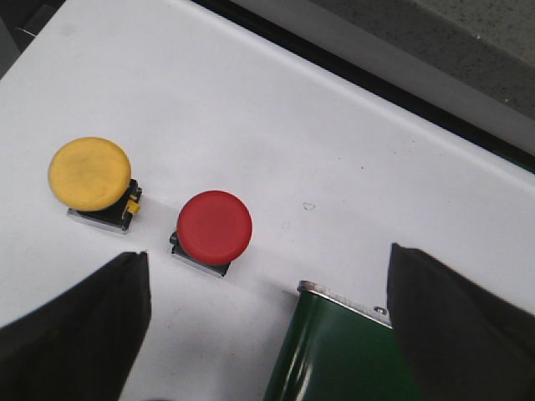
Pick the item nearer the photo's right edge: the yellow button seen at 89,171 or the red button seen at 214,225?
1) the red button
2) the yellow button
1) the red button
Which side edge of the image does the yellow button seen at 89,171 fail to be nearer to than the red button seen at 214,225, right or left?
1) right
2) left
1) right
